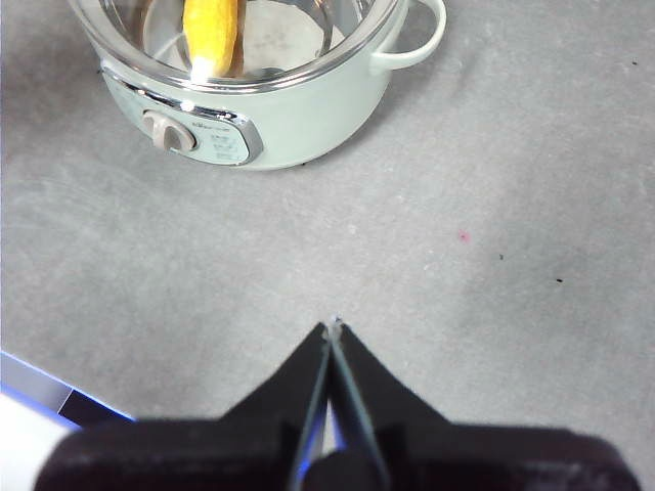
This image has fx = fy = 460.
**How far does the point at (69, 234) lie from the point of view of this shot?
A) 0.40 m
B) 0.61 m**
A) 0.40 m

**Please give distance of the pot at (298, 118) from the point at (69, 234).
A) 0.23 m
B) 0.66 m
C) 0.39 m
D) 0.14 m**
A) 0.23 m

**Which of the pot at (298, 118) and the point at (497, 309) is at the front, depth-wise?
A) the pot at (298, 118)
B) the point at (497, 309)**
A) the pot at (298, 118)

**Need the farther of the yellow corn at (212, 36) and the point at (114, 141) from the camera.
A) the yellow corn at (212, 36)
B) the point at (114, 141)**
B) the point at (114, 141)

